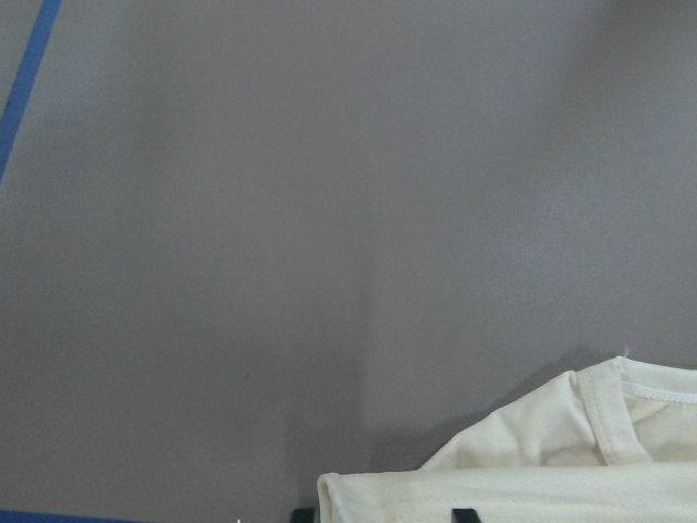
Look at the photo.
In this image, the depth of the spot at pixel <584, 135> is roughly 26.8 centimetres.
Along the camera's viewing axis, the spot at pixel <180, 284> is 23.0 centimetres out.
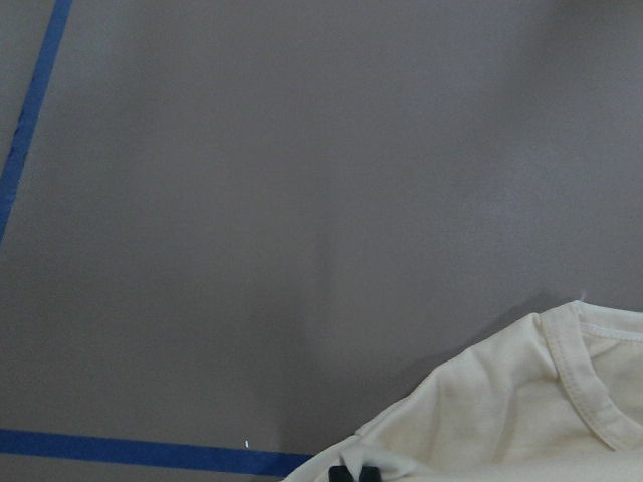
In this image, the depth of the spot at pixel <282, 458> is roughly 21.4 centimetres.
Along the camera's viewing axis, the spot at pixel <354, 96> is 27.2 centimetres out.
